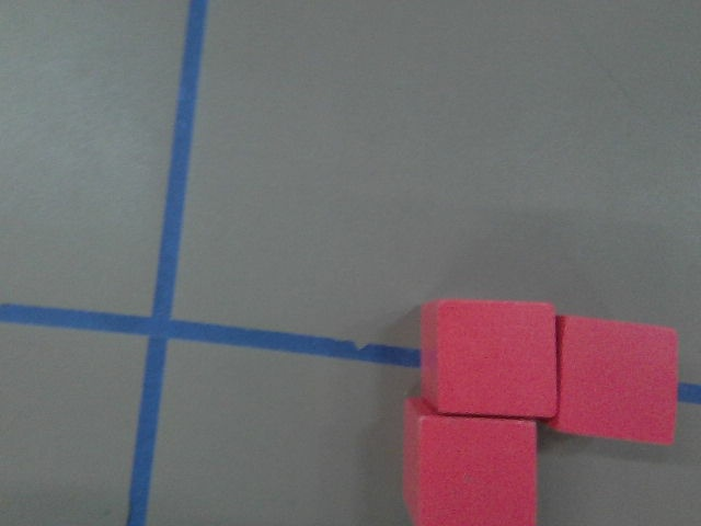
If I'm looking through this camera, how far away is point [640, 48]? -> 28.0 cm
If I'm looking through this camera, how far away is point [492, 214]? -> 27.1 cm
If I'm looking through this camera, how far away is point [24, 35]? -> 27.4 cm
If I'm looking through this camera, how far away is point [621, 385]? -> 21.4 cm
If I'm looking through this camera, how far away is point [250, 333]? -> 26.3 cm
